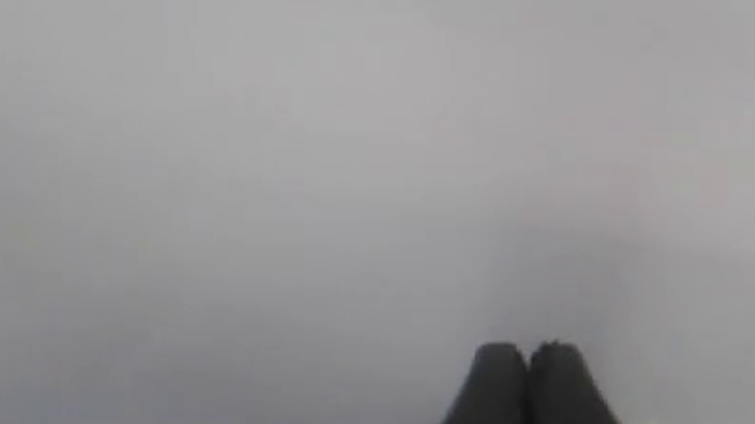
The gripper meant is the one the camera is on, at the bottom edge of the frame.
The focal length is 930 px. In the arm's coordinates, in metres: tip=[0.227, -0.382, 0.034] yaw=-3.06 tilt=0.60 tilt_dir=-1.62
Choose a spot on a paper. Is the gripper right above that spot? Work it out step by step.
Paper: pixel (290, 40)
Spot straight below the gripper: (515, 412)
Gap right in the picture ≈ -0.035 m
Gap up in the picture ≈ 0.058 m
Picture right, in the arm's axes = (cos(yaw), sin(yaw)) = (cos(-3.06), sin(-3.06)) = (-0.997, -0.082)
Picture up, in the arm's axes = (-sin(yaw), cos(yaw)) = (0.082, -0.997)
Move = gap right · picture right + gap up · picture up = -0.035 · (-0.997, -0.082) + 0.058 · (0.082, -0.997) = (0.040, -0.055) m
Goal = tip + move = (0.227, -0.382) + (0.040, -0.055) = (0.267, -0.437) m
Length of the move = √(0.040² + (-0.055)²) = 0.068 m
Lined up (within 0.02 m)? 0.068 ≥ 0.02, so no
